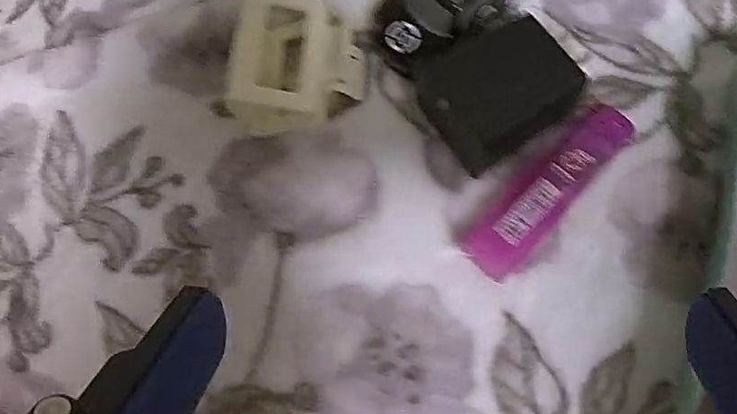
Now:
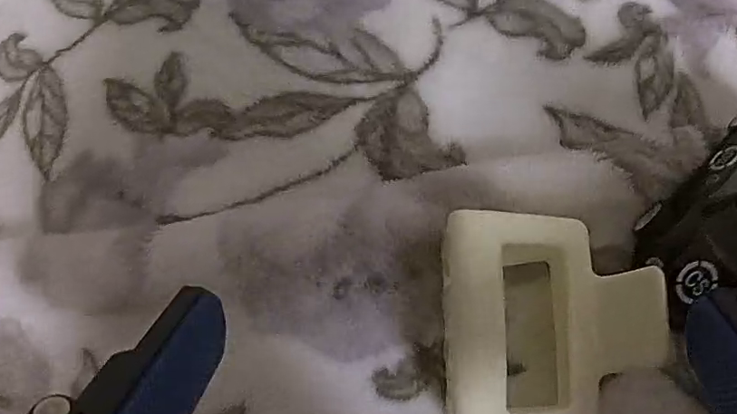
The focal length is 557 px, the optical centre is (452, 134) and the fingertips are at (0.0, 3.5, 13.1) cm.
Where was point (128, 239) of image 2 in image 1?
[92, 39]
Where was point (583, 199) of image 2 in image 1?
out of view
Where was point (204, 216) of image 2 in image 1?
[131, 23]
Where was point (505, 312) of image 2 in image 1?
[263, 39]
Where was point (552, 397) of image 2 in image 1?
[288, 87]
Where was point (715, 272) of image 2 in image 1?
[416, 31]
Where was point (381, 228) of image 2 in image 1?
[223, 18]
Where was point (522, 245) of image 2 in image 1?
[282, 8]
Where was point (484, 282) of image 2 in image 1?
[252, 24]
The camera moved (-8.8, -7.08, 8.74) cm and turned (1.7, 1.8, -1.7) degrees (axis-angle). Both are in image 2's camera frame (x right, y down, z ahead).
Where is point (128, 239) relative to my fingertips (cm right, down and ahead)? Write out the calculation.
Match in image 1: (92, 39)
Lens distortion: too large to triangulate
Depth by eye ~ 12.6 cm
Right of the camera ~ -8.5 cm
Down from the camera ~ 2.7 cm
Offset = (right, down, depth) - fingertips = (-8.5, 2.7, 12.6) - (0.0, 3.5, 13.1) = (-8.5, -0.8, -0.5) cm
Between the fingers? no
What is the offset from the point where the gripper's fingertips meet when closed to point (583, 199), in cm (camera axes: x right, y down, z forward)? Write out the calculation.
Match in image 1: out of view, so can't triangulate
Depth by eye ~ 14.6 cm
Right of the camera = (x - centre x) * depth / focal length = (583 - 452) * 14.6 / 557 = 3.4 cm
Down from the camera = (y - centre y) * depth / focal length = (199 - 134) * 14.6 / 557 = 1.7 cm
Offset = (right, down, depth) - fingertips = (3.4, 1.7, 14.6) - (0.0, 3.5, 13.1) = (3.4, -1.8, 1.5) cm
Between the fingers? no
